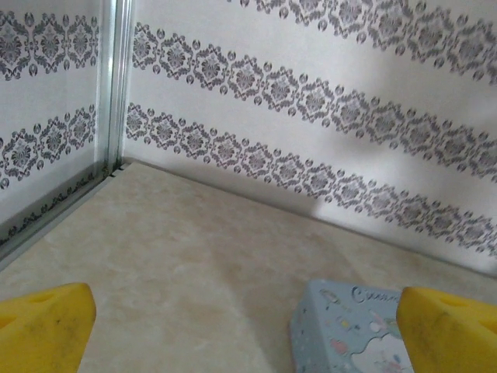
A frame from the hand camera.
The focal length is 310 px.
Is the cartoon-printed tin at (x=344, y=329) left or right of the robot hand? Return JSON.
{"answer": "right"}
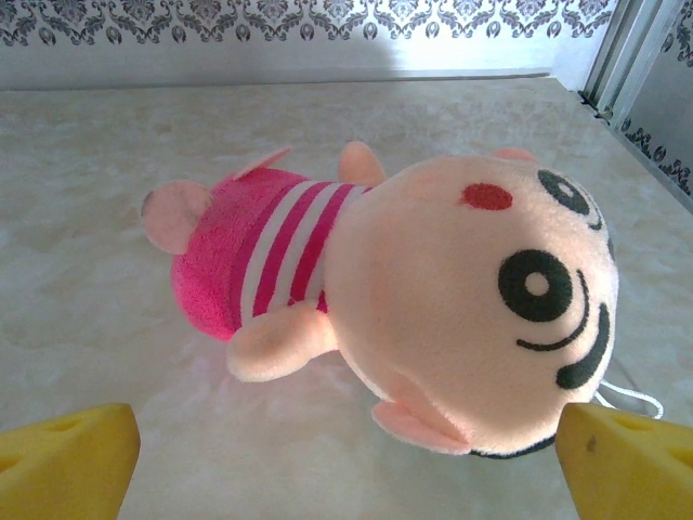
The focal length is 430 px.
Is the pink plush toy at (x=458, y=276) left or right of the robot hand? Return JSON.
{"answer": "right"}
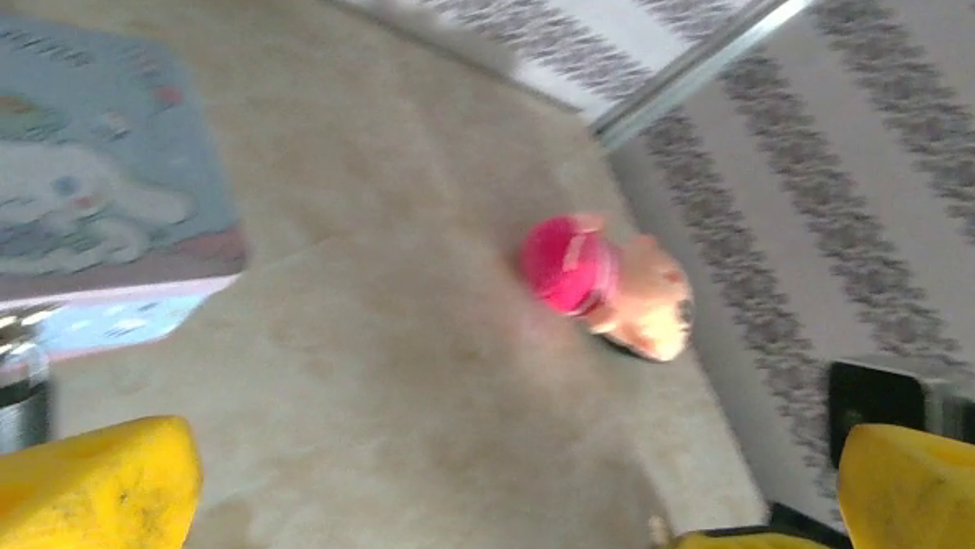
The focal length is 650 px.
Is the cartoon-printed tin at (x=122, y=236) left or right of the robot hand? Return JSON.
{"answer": "left"}
